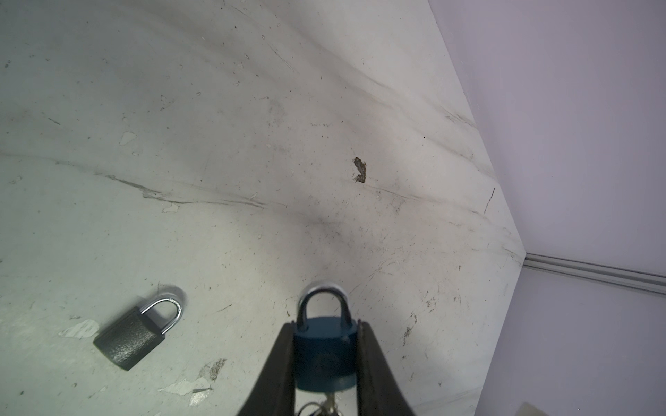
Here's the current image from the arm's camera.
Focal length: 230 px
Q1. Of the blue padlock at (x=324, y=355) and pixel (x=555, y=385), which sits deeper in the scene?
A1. Pixel (x=555, y=385)

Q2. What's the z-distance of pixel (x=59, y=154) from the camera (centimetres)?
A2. 15.3 centimetres

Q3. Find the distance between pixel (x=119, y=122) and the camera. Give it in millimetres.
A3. 169 millimetres

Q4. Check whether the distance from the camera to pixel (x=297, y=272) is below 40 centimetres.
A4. Yes

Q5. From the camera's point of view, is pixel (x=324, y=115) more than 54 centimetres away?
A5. No

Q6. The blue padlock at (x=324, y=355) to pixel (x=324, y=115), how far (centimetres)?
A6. 23.5 centimetres

